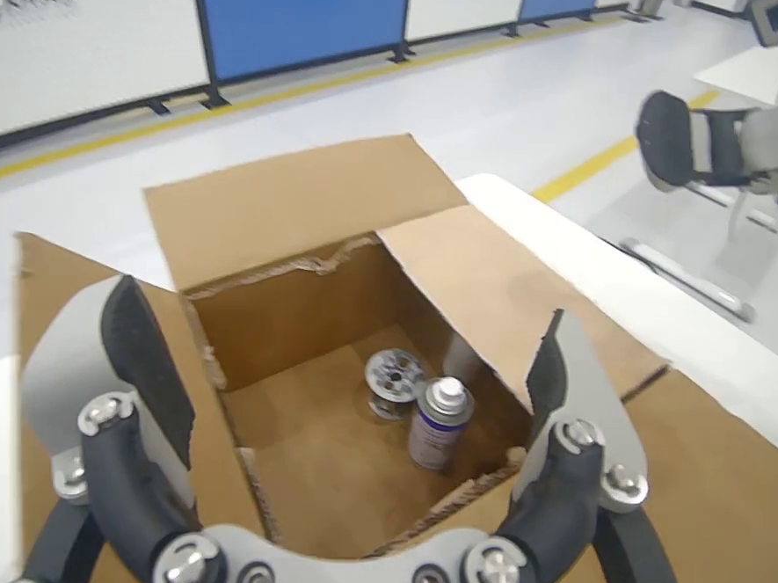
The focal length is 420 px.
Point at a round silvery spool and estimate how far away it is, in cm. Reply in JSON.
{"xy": [392, 380], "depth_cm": 40.2}
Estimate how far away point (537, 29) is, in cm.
364.2
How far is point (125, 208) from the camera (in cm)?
168.2
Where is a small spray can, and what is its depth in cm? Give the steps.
Position in the image: (439, 423)
Edge pixels: (412, 418), (465, 426)
Apparent size = √((465 - 412)² + (426 - 418)²) = 54 px
True size ≈ 4.3 cm
Depth = focal length · true size / apparent size = 420 · 4.3 / 54 = 33.4 cm
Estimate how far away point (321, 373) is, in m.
0.468
